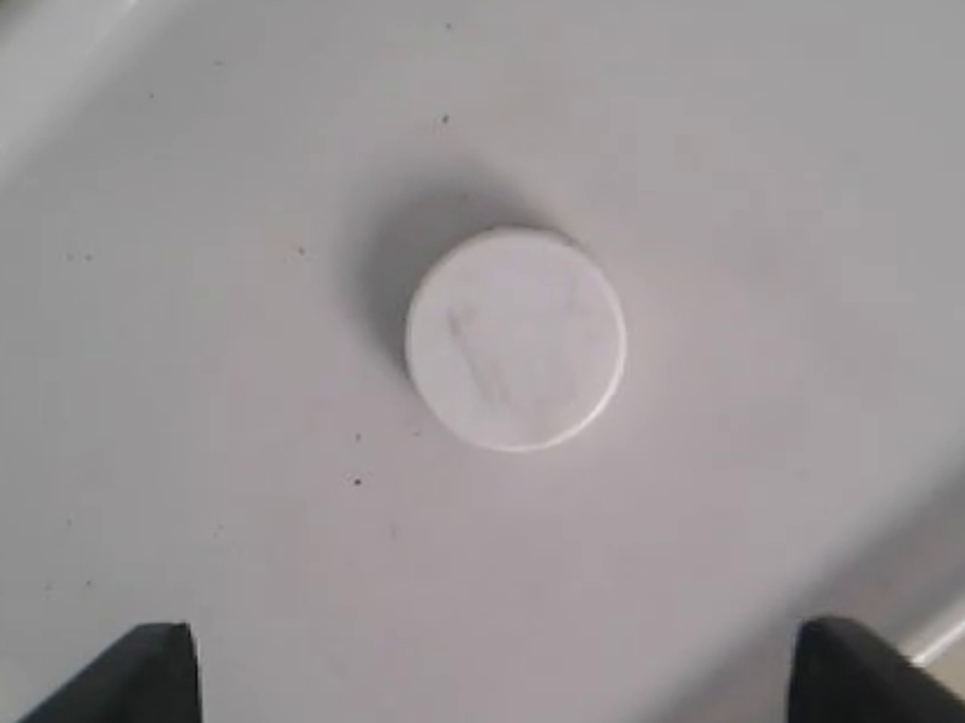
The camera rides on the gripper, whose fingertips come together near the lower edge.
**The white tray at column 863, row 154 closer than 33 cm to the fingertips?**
Yes

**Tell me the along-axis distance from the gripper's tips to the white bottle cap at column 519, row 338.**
3.8 in

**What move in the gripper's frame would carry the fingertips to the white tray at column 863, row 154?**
Right 2.7 in, up 1.6 in and forward 4.2 in

